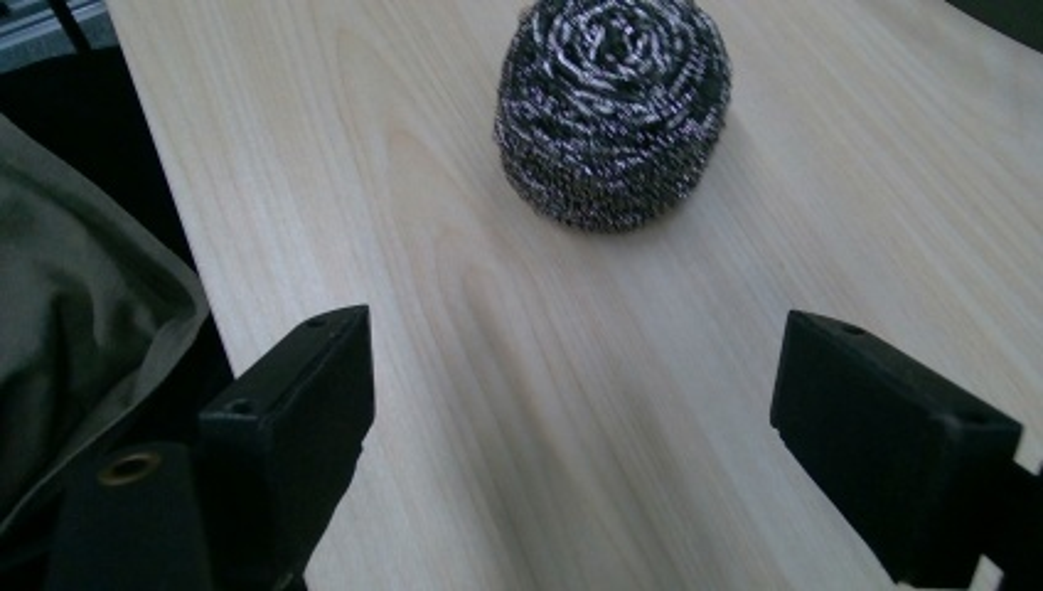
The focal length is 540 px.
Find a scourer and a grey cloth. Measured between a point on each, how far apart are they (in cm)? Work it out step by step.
Scourer: at (611, 112), depth ≈ 12.0 cm
Grey cloth: at (75, 321), depth ≈ 24.3 cm
Difference across the image ≈ 23.0 cm
Depth difference = 24.3 - 12.0 = 12.3 cm
Distance = √(difference across the image² + depth difference²) = √(23.0² + 12.3²) = 26.1 cm
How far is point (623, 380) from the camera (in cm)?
14.4
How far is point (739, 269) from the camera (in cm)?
15.0
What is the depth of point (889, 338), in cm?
14.3
